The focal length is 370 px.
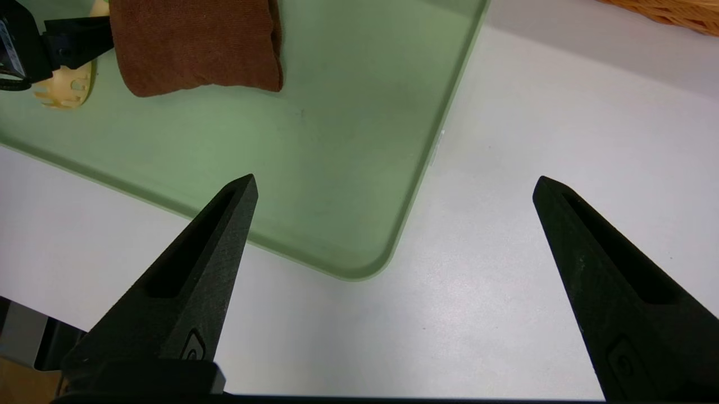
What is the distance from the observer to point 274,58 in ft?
0.851

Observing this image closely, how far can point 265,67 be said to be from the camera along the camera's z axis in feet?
0.862

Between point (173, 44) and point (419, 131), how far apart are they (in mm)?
188

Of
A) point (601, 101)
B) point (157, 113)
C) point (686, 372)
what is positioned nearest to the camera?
point (686, 372)

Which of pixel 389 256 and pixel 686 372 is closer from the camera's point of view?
pixel 686 372

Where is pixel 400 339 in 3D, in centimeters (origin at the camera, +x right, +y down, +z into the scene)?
(3.2, 11.4, 30.6)

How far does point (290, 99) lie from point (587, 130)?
0.237m

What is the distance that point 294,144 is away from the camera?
0.990 ft

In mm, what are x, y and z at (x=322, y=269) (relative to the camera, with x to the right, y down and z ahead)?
(-34, 55, 308)

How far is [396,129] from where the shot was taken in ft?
0.964

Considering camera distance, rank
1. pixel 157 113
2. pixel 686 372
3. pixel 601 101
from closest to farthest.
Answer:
1. pixel 686 372
2. pixel 601 101
3. pixel 157 113

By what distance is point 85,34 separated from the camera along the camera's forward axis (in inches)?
10.15

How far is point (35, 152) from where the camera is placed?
32.2cm

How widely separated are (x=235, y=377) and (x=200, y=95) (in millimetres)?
248

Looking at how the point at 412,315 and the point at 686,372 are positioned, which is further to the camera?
the point at 412,315

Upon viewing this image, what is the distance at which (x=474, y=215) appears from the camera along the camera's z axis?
0.294m

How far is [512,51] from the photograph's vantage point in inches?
11.13

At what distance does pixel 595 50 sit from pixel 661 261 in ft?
0.567

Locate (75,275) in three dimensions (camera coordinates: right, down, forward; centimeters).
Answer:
(-26.2, 6.5, 32.9)

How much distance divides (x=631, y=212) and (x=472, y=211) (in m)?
0.123

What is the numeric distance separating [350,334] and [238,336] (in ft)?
0.327

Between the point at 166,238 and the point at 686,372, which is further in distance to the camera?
the point at 166,238

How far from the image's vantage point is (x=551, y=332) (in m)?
0.295
